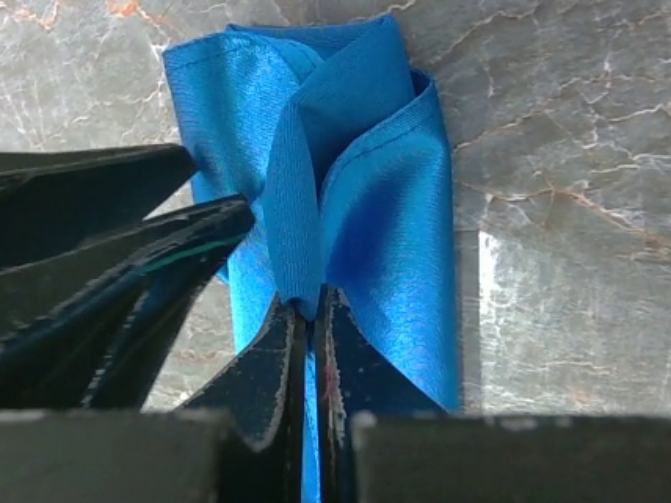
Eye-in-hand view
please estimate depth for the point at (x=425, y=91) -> About 15.1 cm.
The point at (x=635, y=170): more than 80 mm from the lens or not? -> Yes
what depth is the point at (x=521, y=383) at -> Approximately 18.0 cm.
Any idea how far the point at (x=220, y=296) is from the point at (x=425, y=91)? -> roughly 12.4 cm
